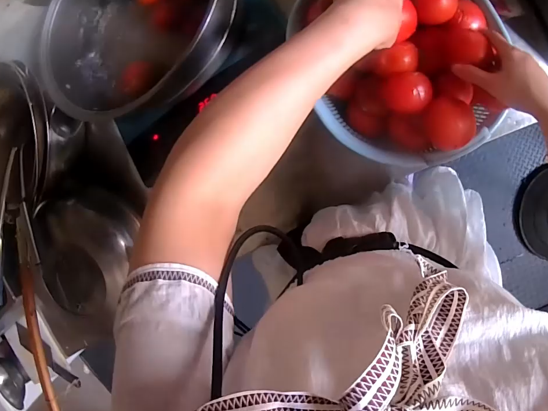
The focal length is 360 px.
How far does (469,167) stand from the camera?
1.169 metres

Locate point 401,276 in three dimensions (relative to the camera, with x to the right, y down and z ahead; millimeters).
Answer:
(91, 50, 240)

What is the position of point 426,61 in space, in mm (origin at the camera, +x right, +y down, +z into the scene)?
(179, -188, 394)

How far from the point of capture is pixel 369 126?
1.579 feet

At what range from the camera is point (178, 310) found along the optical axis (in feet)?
0.640

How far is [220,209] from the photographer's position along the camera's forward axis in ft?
0.814

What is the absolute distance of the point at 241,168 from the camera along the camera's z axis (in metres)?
0.251

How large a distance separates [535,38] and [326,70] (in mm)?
493

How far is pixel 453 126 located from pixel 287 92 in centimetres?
23.7

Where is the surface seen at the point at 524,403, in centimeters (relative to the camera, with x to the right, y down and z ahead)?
(13.8, 10.9, 14.0)

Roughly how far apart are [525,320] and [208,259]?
21.0 centimetres

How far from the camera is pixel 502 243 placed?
45.97 inches

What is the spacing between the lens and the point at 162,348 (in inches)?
7.12

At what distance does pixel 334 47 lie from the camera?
25.2 centimetres

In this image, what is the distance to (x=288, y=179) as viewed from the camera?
59.3 centimetres
